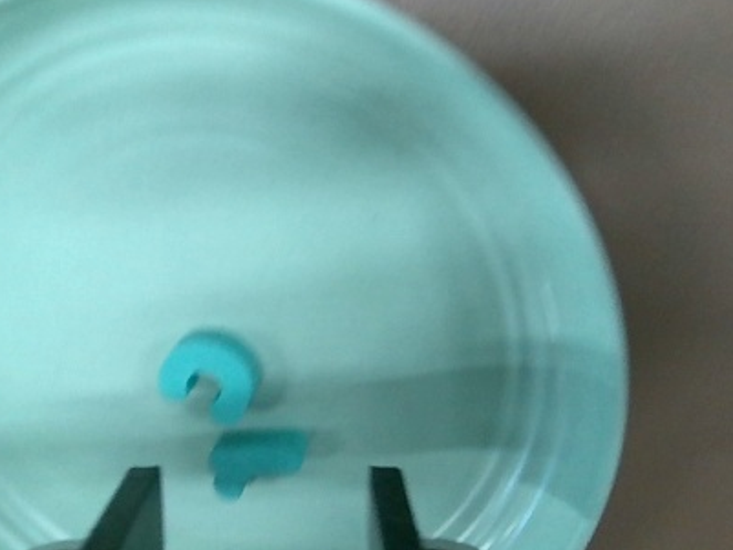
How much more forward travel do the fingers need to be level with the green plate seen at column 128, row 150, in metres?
0.014 metres
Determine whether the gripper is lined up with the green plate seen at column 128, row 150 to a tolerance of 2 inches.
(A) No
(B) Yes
(A)
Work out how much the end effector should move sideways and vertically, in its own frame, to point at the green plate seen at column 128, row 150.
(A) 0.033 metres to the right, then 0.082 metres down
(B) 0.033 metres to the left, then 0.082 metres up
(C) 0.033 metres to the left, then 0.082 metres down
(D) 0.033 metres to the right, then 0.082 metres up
(B)
